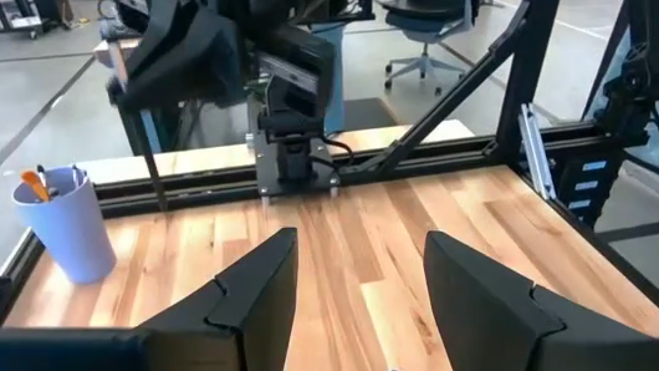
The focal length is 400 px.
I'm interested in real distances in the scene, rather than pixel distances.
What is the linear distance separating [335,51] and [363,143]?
51.8cm

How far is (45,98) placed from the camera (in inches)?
125.75

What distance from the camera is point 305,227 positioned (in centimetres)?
57.8

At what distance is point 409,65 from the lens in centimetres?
354.9

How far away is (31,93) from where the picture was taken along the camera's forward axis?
10.753 feet

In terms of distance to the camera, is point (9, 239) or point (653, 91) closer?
point (653, 91)

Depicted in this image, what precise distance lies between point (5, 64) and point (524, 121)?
16.158ft

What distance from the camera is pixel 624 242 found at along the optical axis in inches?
69.56

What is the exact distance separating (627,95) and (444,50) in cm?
343.8

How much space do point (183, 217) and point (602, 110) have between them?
772mm

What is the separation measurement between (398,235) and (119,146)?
2.433 meters

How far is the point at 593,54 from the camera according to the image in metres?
3.549

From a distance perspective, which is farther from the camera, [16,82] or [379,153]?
[16,82]

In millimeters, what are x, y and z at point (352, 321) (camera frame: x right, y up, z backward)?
(25, -149, -442)

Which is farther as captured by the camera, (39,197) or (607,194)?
(607,194)

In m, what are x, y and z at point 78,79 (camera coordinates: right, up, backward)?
(-2.235, 0.949, -3.561)

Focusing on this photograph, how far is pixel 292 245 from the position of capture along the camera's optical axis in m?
0.094

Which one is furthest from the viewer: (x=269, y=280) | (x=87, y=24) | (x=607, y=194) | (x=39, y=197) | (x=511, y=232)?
(x=87, y=24)

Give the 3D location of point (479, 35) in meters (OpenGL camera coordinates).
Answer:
(1.529, 1.530, -4.091)

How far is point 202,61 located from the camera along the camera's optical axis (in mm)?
248

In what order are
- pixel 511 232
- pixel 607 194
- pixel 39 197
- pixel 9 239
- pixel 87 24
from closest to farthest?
pixel 39 197, pixel 511 232, pixel 607 194, pixel 9 239, pixel 87 24

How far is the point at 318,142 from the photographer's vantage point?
0.705 metres

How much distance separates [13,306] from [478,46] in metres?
4.133
